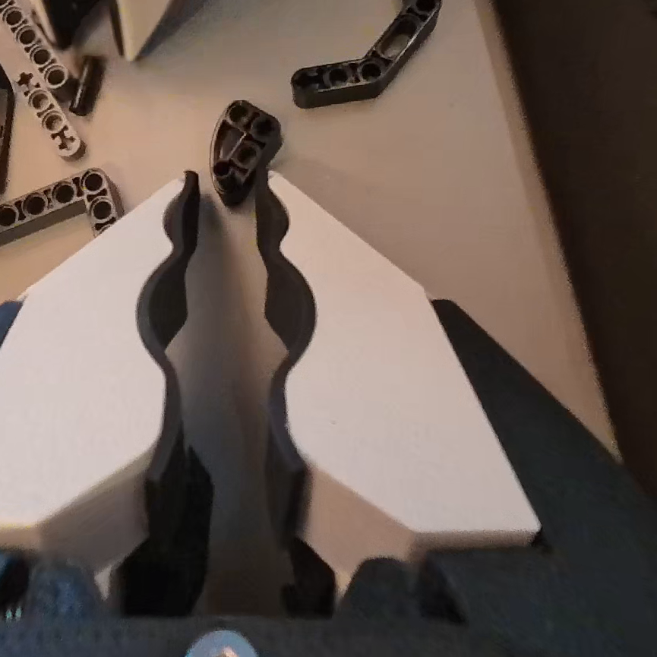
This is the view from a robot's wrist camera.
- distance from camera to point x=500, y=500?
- It's about 2.9 in away.
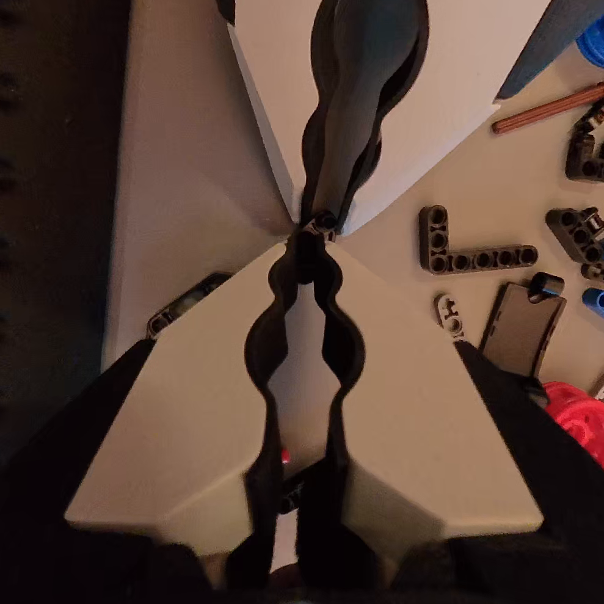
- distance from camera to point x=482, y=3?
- It's about 3.7 in away.
